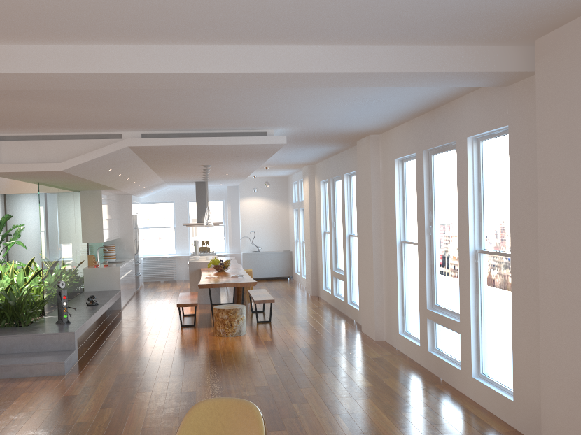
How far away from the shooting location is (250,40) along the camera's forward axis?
3914 mm

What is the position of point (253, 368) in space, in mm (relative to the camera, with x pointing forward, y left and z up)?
(6875, 410, -1684)

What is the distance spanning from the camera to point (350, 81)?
440 cm

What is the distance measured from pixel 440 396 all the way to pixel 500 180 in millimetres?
2024

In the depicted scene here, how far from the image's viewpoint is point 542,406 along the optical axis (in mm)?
4152

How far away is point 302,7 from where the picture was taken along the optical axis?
3.32 m

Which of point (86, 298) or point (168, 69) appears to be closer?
point (168, 69)

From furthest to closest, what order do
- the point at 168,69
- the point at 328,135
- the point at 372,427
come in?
the point at 328,135, the point at 372,427, the point at 168,69

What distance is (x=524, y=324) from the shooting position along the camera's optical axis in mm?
4602

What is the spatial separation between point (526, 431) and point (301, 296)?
8.37 meters

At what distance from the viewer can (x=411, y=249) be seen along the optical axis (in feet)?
23.8

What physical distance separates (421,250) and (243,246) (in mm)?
10177

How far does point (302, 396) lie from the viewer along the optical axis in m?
5.76

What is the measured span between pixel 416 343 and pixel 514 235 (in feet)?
8.61

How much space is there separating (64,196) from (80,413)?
5.63 m

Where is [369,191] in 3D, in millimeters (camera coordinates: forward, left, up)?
(8255, -1041, 346)

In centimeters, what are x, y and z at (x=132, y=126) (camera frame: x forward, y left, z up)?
(673, 171, 98)

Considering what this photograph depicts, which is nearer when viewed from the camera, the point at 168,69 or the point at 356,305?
the point at 168,69

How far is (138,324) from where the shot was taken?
991 cm

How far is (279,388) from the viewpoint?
604 centimetres

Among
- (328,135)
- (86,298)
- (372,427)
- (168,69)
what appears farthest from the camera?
(86,298)

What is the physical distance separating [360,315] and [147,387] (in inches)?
160

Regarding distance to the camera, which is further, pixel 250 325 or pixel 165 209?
pixel 165 209
